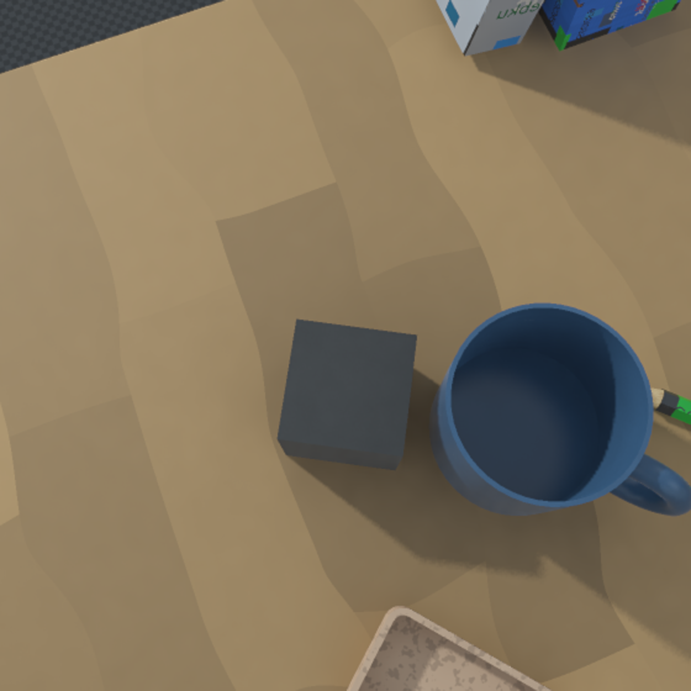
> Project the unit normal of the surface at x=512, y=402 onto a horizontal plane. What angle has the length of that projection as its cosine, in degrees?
90
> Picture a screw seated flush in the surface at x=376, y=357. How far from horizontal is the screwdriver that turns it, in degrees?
90
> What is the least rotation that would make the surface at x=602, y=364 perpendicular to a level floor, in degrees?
0
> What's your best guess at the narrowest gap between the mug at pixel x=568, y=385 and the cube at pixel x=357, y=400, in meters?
0.011
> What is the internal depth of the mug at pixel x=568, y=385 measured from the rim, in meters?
0.055
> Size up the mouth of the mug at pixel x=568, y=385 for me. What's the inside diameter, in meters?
0.068
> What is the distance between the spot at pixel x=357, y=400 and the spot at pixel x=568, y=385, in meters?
0.098
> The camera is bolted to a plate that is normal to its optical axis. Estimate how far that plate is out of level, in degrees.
15
